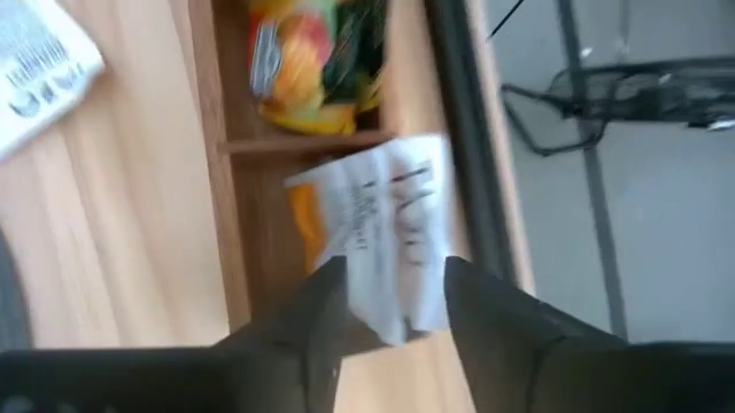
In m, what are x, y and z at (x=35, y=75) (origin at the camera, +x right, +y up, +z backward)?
(-0.140, 0.057, -0.157)

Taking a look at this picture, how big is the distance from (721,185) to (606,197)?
607 millimetres

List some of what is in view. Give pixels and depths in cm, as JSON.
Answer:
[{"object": "white tea sachet", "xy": [385, 218], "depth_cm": 13.0}]

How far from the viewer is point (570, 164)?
1.270 metres

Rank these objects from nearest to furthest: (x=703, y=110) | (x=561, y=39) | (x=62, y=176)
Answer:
(x=62, y=176), (x=703, y=110), (x=561, y=39)

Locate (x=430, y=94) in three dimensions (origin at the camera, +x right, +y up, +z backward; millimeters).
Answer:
(37, 65, -211)

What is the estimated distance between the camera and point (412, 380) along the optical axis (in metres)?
0.211

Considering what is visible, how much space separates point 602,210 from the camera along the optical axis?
1.312 metres

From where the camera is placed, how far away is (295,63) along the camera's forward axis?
0.517 ft

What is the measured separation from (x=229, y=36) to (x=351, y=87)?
7.6cm

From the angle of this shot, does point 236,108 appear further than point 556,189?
No

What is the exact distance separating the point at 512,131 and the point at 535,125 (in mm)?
93

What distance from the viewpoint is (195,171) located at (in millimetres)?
179

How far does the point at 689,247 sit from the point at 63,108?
1.916 m

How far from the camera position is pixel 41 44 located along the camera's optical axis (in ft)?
0.518

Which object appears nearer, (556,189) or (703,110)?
(703,110)

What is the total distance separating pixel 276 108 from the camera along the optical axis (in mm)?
169

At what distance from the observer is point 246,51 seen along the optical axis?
176 mm
